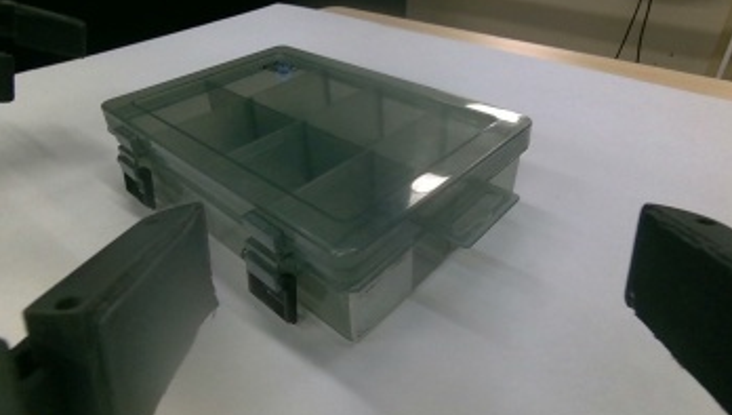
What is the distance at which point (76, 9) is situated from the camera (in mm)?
690

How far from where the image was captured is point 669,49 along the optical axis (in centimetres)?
124.9

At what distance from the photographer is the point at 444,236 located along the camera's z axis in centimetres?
18.3

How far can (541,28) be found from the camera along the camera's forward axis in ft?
4.688

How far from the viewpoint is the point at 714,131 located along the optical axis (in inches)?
11.50

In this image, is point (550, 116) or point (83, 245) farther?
point (550, 116)

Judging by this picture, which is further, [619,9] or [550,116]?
[619,9]

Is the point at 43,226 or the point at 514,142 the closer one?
the point at 514,142

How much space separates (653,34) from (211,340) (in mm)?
1486

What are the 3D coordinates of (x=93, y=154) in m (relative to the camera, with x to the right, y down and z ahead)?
(-0.183, -0.036, 0.309)

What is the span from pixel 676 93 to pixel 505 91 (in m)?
0.127

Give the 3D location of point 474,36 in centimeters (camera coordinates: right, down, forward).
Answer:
(13.1, -20.6, 54.2)

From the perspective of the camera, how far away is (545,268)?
0.205 metres

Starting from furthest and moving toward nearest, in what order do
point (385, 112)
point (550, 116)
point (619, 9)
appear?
point (619, 9), point (550, 116), point (385, 112)

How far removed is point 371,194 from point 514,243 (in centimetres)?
8.3

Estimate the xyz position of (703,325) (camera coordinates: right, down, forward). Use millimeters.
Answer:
(56, 19, 74)

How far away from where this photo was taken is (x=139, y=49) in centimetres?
49.8

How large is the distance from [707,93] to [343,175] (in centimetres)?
36.9

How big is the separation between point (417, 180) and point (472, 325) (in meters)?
0.062

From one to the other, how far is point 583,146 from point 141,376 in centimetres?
28.5

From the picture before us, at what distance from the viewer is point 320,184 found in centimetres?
19.2

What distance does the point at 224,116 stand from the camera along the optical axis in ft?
0.867

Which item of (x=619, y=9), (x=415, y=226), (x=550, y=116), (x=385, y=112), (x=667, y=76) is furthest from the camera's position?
(x=619, y=9)
